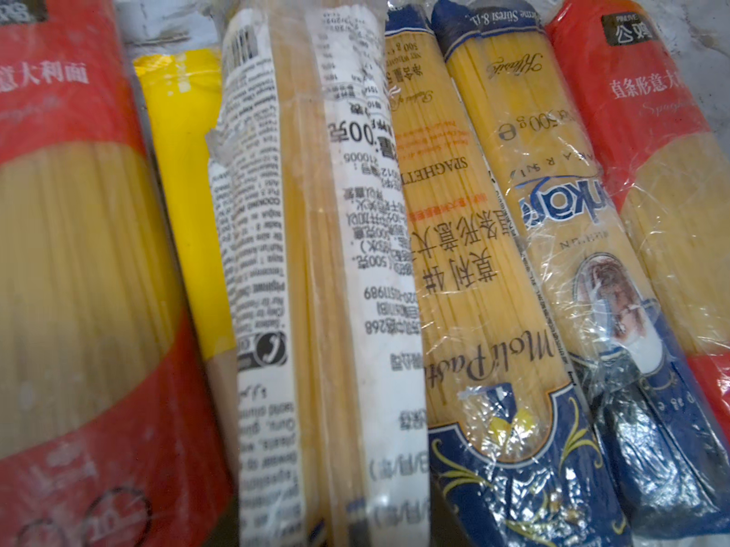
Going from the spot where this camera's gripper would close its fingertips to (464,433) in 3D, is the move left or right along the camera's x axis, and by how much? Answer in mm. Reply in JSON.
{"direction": "right", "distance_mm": 49}

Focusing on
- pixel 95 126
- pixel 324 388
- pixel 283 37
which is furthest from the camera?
pixel 95 126

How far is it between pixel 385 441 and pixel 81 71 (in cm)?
19.7

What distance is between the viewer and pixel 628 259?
16.9cm

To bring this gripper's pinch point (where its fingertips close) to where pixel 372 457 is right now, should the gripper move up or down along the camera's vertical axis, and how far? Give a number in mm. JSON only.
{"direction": "up", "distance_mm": 20}

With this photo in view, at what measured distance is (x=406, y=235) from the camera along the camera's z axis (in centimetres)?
9.1

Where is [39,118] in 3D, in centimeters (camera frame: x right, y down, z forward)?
(-14.2, -6.3, 12.7)

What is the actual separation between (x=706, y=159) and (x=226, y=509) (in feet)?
0.926

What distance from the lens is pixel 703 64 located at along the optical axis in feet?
0.873

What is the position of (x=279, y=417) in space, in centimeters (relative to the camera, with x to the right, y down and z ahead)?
(-1.8, 2.8, 6.1)

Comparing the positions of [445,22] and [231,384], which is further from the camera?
[445,22]

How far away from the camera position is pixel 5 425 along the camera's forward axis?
0.100 metres

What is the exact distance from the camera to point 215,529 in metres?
0.059

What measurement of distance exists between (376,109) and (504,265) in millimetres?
93

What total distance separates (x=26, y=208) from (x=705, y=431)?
30.6 cm

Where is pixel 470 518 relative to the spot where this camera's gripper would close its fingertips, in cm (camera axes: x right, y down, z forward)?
(5.1, 4.0, 3.5)

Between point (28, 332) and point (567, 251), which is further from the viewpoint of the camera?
point (567, 251)

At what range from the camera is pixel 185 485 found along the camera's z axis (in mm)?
106

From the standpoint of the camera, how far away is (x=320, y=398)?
2.51 inches

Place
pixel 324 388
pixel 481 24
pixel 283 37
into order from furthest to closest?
pixel 481 24 → pixel 283 37 → pixel 324 388

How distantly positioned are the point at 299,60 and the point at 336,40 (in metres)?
0.019

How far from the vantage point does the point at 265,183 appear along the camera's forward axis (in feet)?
0.266

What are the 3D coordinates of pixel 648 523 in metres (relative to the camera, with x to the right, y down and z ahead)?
(0.122, 0.101, 0.137)

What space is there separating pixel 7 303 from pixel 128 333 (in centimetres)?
4.9

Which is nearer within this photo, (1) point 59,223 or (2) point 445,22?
(1) point 59,223

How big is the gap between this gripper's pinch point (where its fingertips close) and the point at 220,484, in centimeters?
5.8

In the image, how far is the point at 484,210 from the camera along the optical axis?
15.9cm
